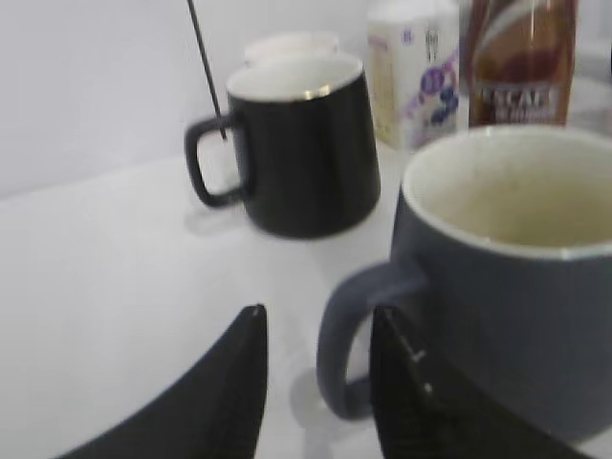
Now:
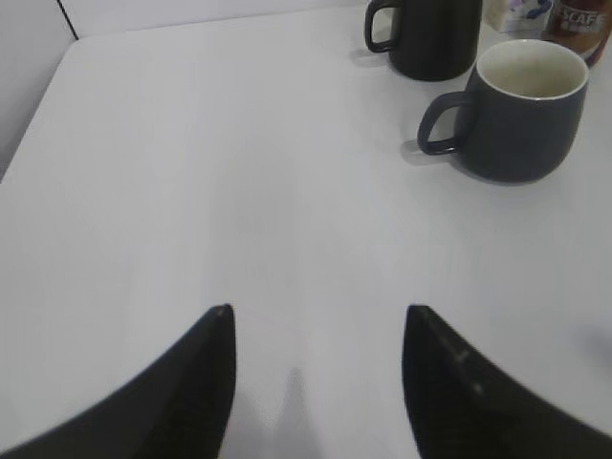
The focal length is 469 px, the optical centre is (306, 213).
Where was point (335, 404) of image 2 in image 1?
out of view
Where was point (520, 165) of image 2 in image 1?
[583, 407]
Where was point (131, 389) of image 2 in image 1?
on the gripper
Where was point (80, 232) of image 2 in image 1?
out of view
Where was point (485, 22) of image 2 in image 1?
[379, 138]
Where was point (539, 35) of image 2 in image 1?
hidden
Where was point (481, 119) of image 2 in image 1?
[460, 317]
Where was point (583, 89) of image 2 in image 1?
out of view
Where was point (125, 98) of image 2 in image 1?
out of view
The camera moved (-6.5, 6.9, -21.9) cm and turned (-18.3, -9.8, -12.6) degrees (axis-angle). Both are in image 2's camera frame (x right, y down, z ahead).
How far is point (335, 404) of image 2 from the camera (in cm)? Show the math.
Same point in image 1: out of view, so can't triangulate
Depth: about 27.8 cm
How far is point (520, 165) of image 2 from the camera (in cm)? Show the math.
Same point in image 1: (583, 407)
Lens distortion: small
With the camera's turn undone = (583, 407) rotated by (18.3, 9.8, 12.6) degrees = (632, 323)
Shift in y = 323 - 165 = 158 px
Pixels from centre = 323 - 213 = 110 px
Depth = (focal length * move down - pixels from centre * move ahead) / shift = (469 * 6.9 - 110 * (-21.9)) / 158 = (3236.1 - (-2409)) / 158 = 5645.1 / 158 = 35.7 cm
